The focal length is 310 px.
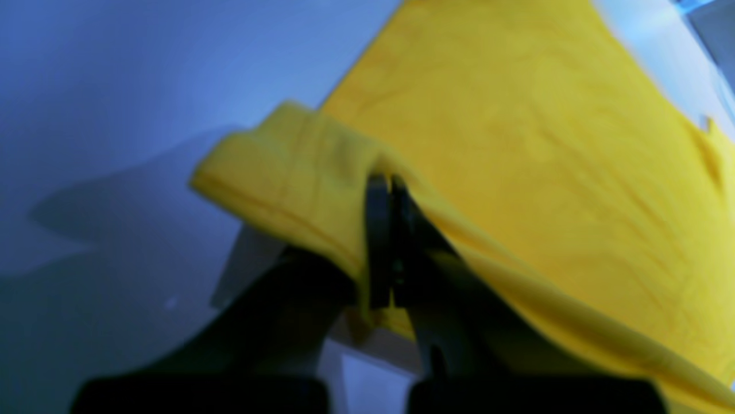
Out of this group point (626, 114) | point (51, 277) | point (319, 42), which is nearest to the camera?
point (51, 277)

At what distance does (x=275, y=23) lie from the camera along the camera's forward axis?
20.3 cm

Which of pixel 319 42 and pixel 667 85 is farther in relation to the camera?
pixel 667 85

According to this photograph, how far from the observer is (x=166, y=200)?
16.6cm

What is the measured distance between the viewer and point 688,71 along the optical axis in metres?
0.389

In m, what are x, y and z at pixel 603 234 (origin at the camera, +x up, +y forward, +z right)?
(-0.022, 0.279, 0.207)

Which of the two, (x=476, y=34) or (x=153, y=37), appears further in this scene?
(x=476, y=34)

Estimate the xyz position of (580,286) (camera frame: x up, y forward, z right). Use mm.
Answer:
(-64, 261, 174)

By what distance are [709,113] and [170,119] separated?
0.588 metres

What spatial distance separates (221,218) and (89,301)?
0.229 ft

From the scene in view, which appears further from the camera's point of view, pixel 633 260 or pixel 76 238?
pixel 633 260

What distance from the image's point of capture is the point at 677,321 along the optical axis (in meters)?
0.298

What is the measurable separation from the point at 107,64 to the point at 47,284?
4.56 inches

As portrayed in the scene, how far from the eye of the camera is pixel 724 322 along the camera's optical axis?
1.069 feet

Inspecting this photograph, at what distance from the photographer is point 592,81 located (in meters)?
0.311

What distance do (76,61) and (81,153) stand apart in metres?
0.050

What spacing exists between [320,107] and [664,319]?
36.6cm

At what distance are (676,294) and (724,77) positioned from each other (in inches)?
14.05

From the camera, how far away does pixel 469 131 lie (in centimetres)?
24.4

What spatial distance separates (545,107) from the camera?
0.279 m

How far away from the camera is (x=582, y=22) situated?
1.042 feet

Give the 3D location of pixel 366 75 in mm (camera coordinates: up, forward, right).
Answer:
(95, 221, -5)

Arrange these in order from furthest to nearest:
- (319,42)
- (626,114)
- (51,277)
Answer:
(626,114), (319,42), (51,277)
